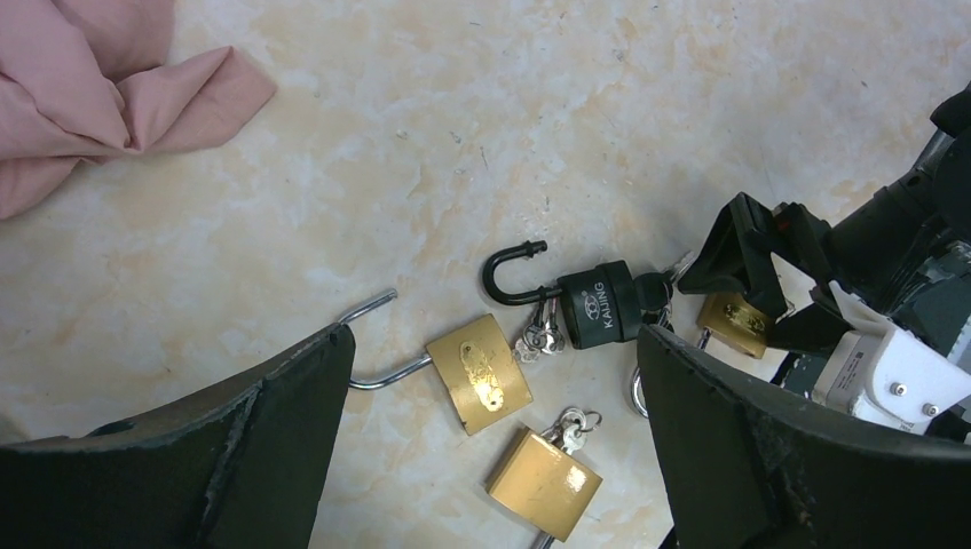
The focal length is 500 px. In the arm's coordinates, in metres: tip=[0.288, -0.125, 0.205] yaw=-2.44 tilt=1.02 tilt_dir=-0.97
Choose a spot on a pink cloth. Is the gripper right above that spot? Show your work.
Pink cloth: pixel (95, 105)
Spot straight below the gripper: (450, 343)
Gap right in the image ≈ -0.186 m
Gap up in the image ≈ 0.118 m
Image right, in the arm's axes = (cos(yaw), sin(yaw)) = (cos(-2.44), sin(-2.44)) = (-0.764, -0.645)
Image up, in the arm's axes = (-sin(yaw), cos(yaw)) = (0.645, -0.764)
Move = gap right × image right + gap up × image up = -0.186 × (-0.764, -0.645) + 0.118 × (0.645, -0.764) = (0.218, 0.030) m
Goal = tip + move = (0.288, -0.125) + (0.218, 0.030) = (0.506, -0.095) m
Distance to move = √(0.218² + 0.030²) = 0.220 m
Lined up (within 0.02 m)? 0.220 ≥ 0.02, so no
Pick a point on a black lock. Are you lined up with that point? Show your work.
Black lock: pixel (605, 297)
Spot straight below the gripper: (450, 343)
Gap right in the image ≈ 0.104 m
Gap up in the image ≈ 0.031 m
Image right, in the arm's axes = (cos(yaw), sin(yaw)) = (cos(-2.44), sin(-2.44)) = (-0.764, -0.645)
Image up, in the arm's axes = (-sin(yaw), cos(yaw)) = (0.645, -0.764)
Move = gap right × image right + gap up × image up = 0.104 × (-0.764, -0.645) + 0.031 × (0.645, -0.764) = (-0.059, -0.091) m
Goal = tip + move = (0.288, -0.125) + (-0.059, -0.091) = (0.229, -0.216) m
Distance to move = √((-0.059)² + (-0.091)²) = 0.108 m
Lined up (within 0.02 m)? 0.108 ≥ 0.02, so no
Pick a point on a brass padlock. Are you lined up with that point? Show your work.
Brass padlock: pixel (740, 325)
Spot straight below the gripper: (450, 343)
Gap right in the image ≈ 0.217 m
Gap up in the image ≈ 0.015 m
Image right, in the arm's axes = (cos(yaw), sin(yaw)) = (cos(-2.44), sin(-2.44)) = (-0.764, -0.645)
Image up, in the arm's axes = (-sin(yaw), cos(yaw)) = (0.645, -0.764)
Move = gap right × image right + gap up × image up = 0.217 × (-0.764, -0.645) + 0.015 × (0.645, -0.764) = (-0.156, -0.151) m
Goal = tip + move = (0.288, -0.125) + (-0.156, -0.151) = (0.132, -0.276) m
Distance to move = √((-0.156)² + (-0.151)²) = 0.217 m
Lined up (within 0.02 m)? 0.217 ≥ 0.02, so no
